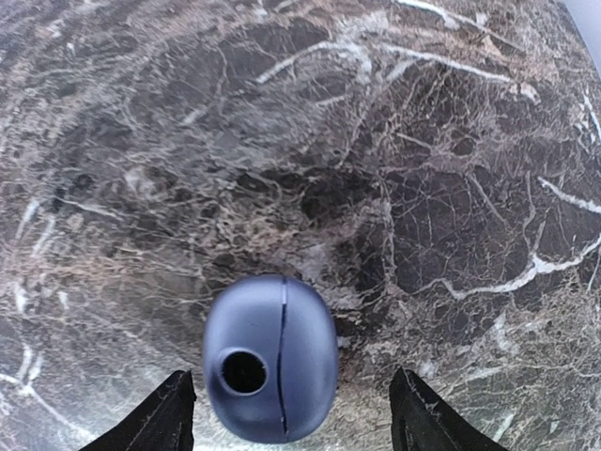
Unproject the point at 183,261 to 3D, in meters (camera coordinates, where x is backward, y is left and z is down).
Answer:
(-0.126, 0.044, 0.014)

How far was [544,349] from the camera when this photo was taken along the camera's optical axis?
0.127m

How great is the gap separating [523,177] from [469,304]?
0.075m

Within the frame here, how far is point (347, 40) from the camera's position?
0.467 feet

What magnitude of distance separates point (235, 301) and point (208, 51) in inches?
4.64

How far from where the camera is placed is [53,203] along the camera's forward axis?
12.6cm

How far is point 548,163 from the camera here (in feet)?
0.461

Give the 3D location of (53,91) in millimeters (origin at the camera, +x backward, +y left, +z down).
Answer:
(-133, 130, -74)

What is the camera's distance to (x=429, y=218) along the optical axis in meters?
0.133

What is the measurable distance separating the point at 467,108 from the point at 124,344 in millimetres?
198

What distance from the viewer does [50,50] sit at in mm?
136

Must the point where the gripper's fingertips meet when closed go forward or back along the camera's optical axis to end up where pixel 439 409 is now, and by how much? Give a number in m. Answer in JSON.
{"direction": "back", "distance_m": 0.028}

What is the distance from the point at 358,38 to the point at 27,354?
0.233 metres

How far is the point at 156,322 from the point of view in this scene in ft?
0.400

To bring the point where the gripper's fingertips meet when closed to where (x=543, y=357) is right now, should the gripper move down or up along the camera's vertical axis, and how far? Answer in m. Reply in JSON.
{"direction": "down", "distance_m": 0.019}

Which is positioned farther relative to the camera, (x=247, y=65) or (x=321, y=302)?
(x=247, y=65)

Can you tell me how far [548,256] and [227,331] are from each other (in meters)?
0.163

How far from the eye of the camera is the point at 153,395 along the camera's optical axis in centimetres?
7.5

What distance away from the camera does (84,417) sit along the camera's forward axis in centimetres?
11.4

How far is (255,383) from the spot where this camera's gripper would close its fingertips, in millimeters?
12

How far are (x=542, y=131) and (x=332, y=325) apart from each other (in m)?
0.164

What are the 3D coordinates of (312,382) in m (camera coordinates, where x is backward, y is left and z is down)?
(-0.097, -0.007, 0.051)

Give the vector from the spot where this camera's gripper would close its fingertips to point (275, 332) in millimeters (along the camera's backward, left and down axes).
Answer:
(-5, 5, -18)

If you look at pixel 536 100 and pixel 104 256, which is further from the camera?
pixel 536 100
